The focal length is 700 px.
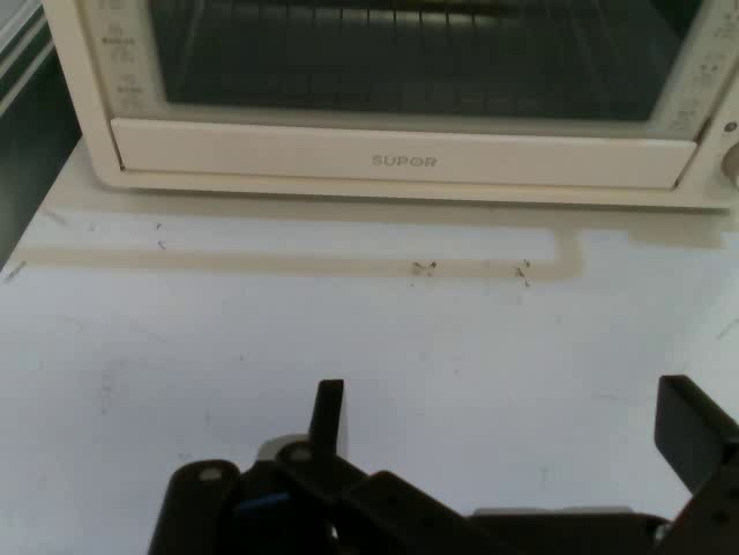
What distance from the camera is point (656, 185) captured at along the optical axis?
1.646 feet

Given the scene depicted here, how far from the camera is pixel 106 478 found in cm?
38.5

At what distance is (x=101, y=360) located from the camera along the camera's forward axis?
0.434 m

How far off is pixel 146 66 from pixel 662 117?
0.334 metres

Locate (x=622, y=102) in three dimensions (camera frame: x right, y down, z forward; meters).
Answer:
(0.170, -0.118, 0.475)

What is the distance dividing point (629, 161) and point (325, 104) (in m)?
0.213

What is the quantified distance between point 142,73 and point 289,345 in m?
0.193

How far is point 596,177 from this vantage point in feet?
1.629

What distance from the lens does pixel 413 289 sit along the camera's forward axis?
482mm

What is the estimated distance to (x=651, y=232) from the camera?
52.8 cm

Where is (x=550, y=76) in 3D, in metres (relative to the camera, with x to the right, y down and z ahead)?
(0.125, -0.139, 0.487)

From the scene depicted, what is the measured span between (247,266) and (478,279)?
0.162 meters

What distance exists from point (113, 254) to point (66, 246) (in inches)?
1.35

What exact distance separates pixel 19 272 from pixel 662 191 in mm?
452

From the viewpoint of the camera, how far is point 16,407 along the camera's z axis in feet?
1.347

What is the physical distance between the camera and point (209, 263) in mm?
489

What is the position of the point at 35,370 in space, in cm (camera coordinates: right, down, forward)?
(-20.3, 5.7, 42.7)

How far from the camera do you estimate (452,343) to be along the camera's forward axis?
1.486ft
